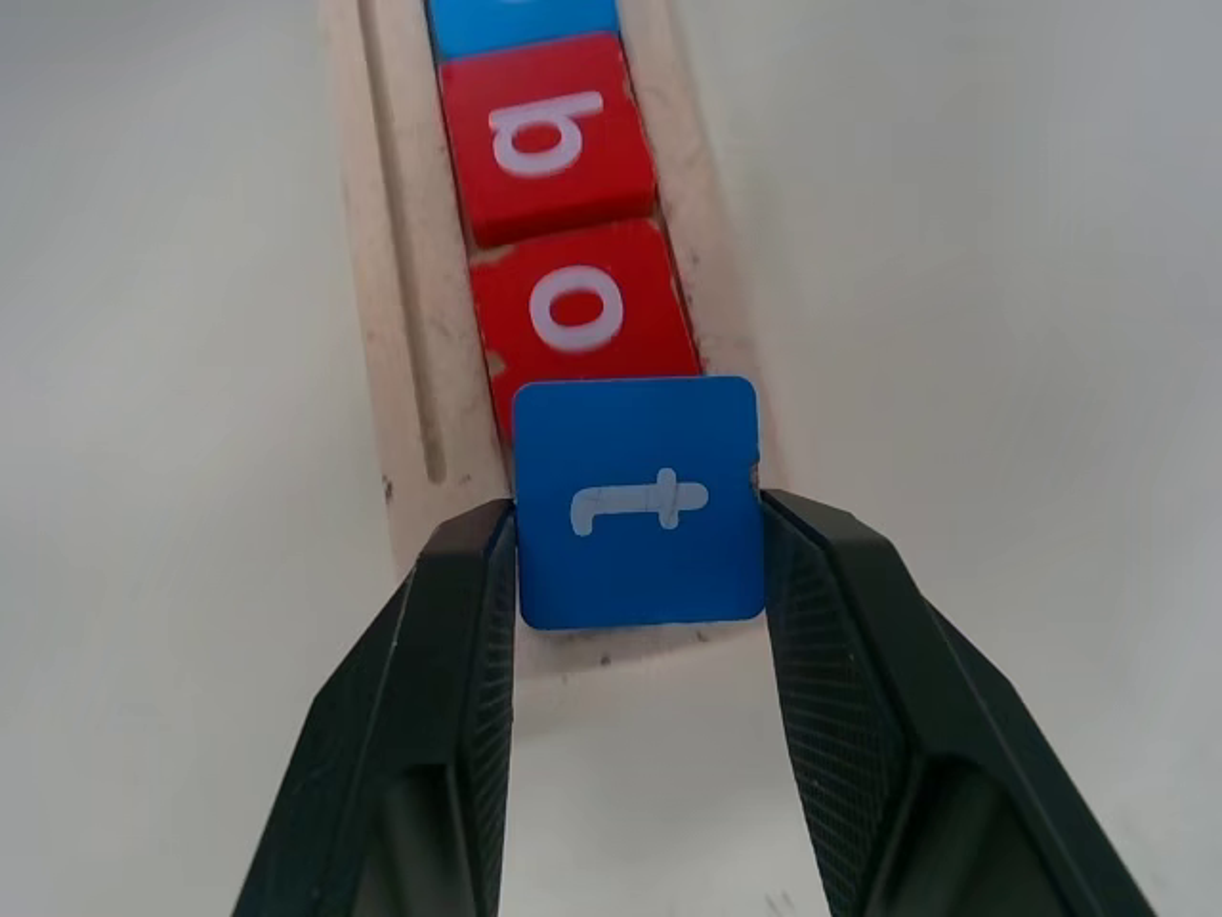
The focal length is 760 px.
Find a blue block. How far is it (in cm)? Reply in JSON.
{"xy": [638, 505], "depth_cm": 9.4}
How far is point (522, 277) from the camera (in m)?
0.112
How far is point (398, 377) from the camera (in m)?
0.113
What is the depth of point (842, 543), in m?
0.075
